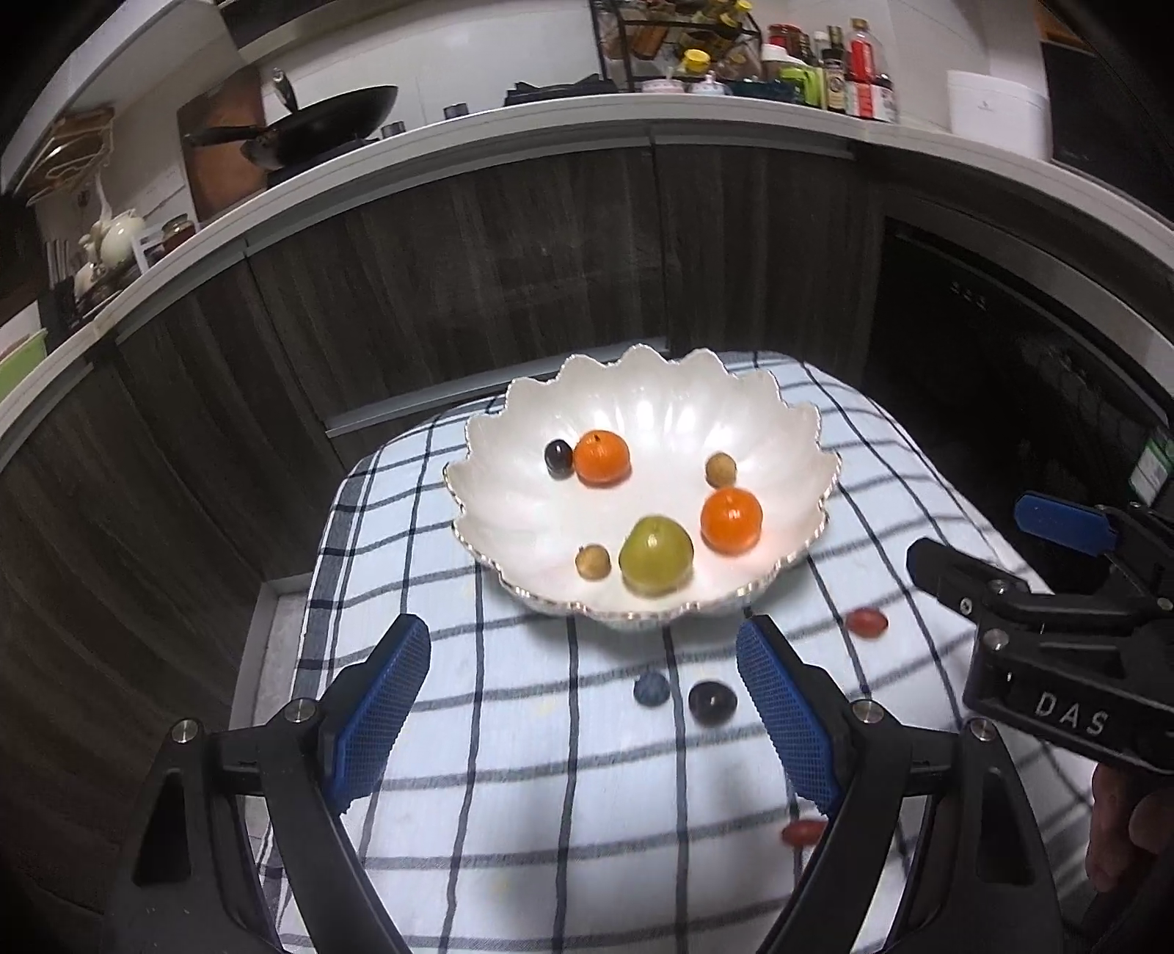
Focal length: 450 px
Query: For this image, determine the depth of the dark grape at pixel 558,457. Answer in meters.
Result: Approximately 0.376 meters.
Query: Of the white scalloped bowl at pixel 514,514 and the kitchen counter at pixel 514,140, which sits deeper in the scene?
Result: The kitchen counter is further.
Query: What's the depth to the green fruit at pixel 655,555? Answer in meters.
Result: It's 0.271 meters away.
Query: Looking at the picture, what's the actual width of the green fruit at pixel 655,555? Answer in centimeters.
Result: About 4.7 centimeters.
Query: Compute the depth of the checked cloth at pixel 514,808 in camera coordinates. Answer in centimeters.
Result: It's 20.7 centimeters away.
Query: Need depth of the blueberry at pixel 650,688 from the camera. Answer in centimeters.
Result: Roughly 24.4 centimeters.
